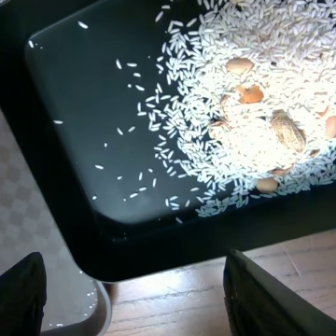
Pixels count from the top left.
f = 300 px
Operator: how much further does the gripper need to advance to be level with the black tray at (66, 200)
Robot: 11.6 cm
Operator: What left-right shift would put the TCP in line with the black tray at (66, 200)?
Robot: left by 4.5 cm
